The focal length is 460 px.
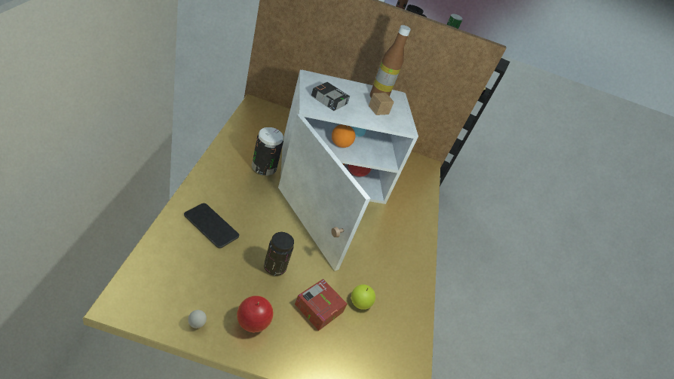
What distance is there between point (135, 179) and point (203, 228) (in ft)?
2.284

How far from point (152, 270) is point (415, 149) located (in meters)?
1.057

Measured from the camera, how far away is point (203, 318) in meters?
1.027

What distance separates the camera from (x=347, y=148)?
4.727ft

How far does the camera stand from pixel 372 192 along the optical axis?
1.533m

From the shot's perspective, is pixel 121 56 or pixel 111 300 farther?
pixel 121 56

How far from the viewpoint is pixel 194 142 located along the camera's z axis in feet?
9.053

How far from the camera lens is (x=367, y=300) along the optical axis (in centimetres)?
116.2

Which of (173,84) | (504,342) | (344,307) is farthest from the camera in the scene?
(504,342)

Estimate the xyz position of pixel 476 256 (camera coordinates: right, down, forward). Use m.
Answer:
(0.814, 0.390, 2.699)

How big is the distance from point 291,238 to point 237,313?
0.724 feet

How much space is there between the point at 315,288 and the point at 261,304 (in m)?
0.161

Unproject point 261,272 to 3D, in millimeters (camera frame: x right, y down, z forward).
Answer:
(-195, 214, 1197)

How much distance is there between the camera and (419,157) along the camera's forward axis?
1778 millimetres

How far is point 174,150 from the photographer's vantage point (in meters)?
2.661

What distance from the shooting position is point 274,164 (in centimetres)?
144.2

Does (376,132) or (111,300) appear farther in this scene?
(376,132)
